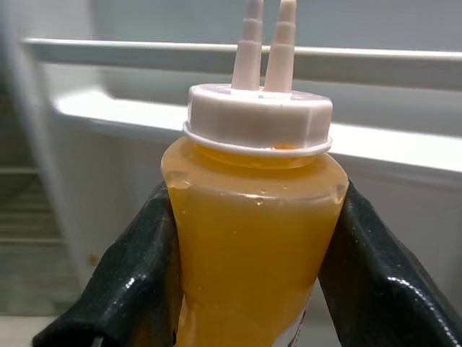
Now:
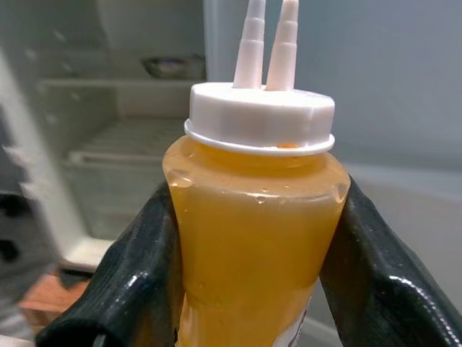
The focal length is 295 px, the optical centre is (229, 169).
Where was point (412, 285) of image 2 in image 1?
on the gripper
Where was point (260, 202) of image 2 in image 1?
moved
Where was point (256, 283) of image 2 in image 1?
moved
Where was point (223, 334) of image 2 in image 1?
moved
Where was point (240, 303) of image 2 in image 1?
moved
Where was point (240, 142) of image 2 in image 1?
moved
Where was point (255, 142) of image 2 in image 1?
moved
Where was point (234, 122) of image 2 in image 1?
moved
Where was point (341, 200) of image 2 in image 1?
on the gripper
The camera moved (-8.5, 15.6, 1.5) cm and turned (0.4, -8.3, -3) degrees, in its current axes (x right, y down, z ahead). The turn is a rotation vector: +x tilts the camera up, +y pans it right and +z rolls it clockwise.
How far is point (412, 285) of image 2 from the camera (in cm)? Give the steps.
In image 1: it moves with the camera, so can't triangulate
Estimated depth ~ 5.6 cm
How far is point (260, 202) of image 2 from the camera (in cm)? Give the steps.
In image 1: it moved, so can't triangulate
Estimated depth ~ 5.8 cm
